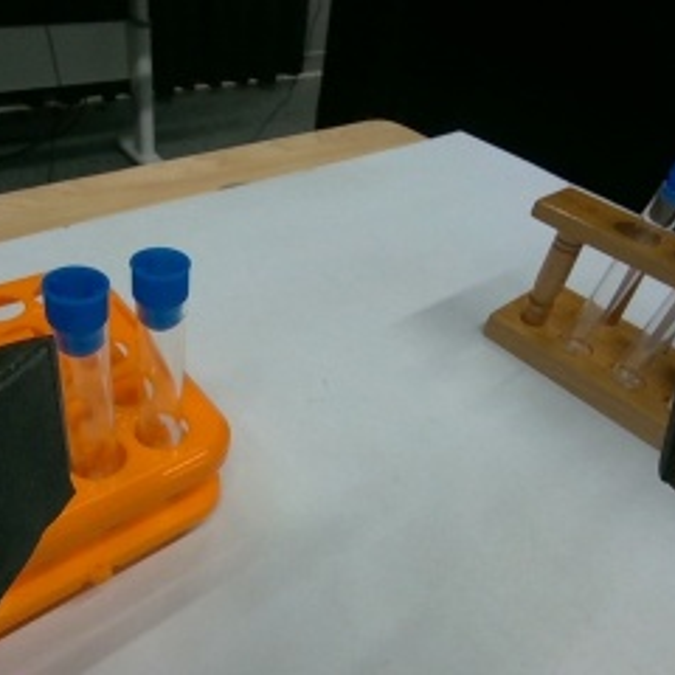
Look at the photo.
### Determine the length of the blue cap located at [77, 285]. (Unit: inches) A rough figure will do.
approx. 1 in

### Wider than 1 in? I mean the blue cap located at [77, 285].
no

